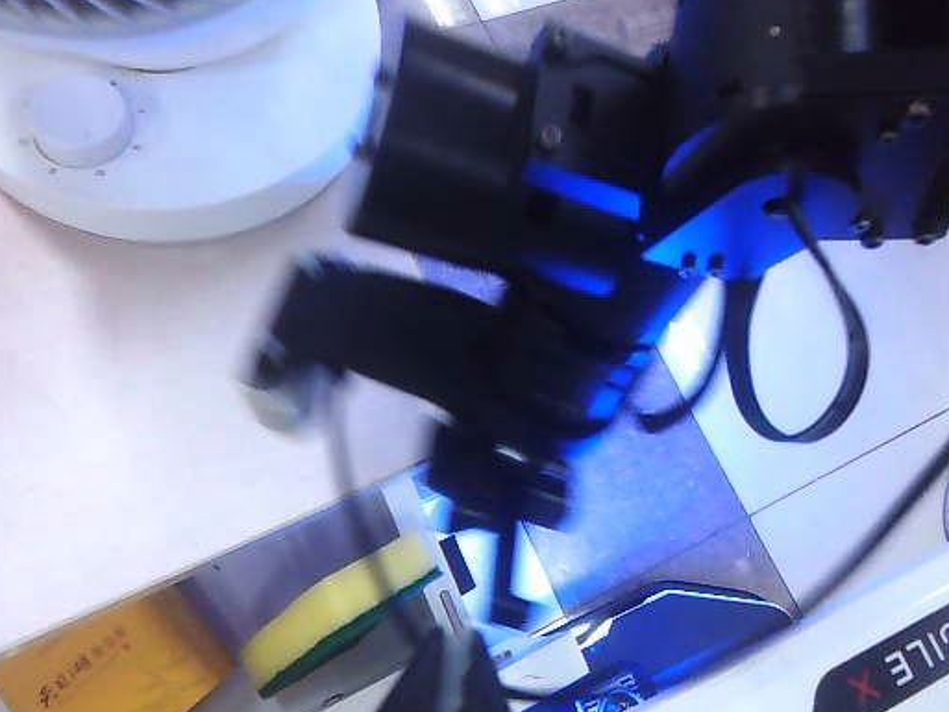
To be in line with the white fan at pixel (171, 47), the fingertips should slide 0.117 metres to the left.
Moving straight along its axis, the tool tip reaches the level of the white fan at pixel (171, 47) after 0.226 metres.
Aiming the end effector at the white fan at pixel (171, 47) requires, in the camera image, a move up.
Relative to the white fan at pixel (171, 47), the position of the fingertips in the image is lower.
